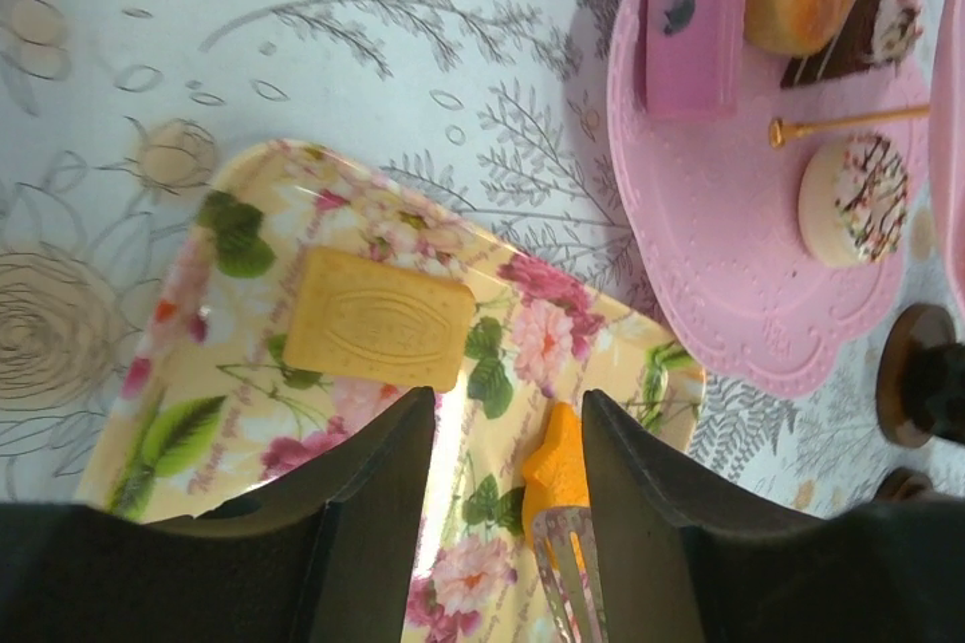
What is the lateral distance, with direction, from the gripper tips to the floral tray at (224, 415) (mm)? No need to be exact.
For the floral tray at (224, 415): 80 mm left.
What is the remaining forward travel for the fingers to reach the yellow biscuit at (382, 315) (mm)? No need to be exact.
About 33 mm.
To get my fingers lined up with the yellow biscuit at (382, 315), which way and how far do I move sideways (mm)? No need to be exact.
Probably 38 mm left.
